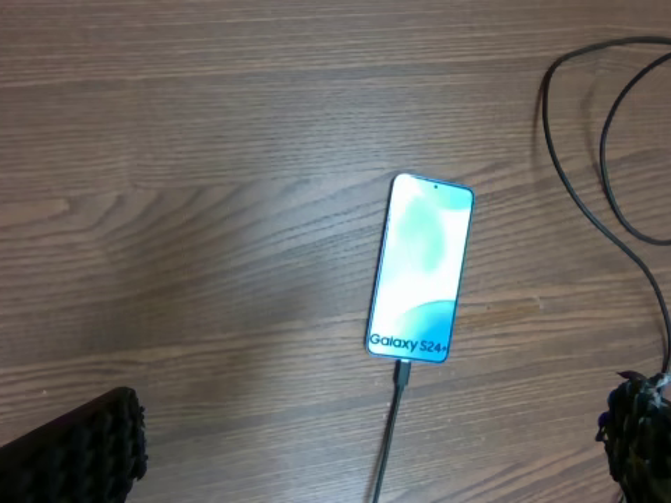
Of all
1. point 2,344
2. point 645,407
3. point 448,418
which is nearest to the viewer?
point 645,407

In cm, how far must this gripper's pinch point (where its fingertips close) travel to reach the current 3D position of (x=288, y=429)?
31.6

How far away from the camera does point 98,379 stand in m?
0.364

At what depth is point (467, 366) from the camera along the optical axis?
0.409 meters

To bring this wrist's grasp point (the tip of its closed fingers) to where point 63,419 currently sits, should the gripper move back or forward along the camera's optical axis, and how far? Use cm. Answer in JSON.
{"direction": "back", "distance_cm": 2.0}

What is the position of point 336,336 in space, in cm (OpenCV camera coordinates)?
(0.1, 7.3, 39.1)

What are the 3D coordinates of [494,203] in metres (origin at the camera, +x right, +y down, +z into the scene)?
(0.147, -0.044, 0.411)

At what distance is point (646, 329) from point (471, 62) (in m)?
0.316

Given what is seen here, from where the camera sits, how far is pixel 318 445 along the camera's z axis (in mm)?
390

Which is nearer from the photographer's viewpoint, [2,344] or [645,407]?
[645,407]

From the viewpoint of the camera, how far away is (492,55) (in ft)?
1.347

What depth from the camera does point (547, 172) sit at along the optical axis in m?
0.419

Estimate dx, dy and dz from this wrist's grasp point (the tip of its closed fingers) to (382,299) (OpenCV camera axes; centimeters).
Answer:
(3.6, 0.8, 29.5)

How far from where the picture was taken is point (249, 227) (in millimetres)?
380

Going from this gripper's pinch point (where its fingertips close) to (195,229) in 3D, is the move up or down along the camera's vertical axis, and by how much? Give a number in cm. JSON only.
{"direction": "up", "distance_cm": 5.1}

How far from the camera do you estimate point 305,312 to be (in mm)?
387

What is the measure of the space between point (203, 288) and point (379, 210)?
0.529ft

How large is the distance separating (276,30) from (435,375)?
32.9 centimetres

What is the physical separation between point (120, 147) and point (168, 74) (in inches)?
2.74

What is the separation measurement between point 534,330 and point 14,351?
1.430 ft

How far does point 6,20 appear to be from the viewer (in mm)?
355

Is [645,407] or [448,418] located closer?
[645,407]

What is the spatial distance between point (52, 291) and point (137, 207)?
9.0 cm

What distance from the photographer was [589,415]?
1.403 ft

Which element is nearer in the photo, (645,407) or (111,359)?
(645,407)

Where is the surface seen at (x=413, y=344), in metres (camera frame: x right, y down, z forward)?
(0.068, 0.081, 0.392)

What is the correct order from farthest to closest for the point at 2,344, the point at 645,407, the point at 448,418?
the point at 448,418, the point at 2,344, the point at 645,407
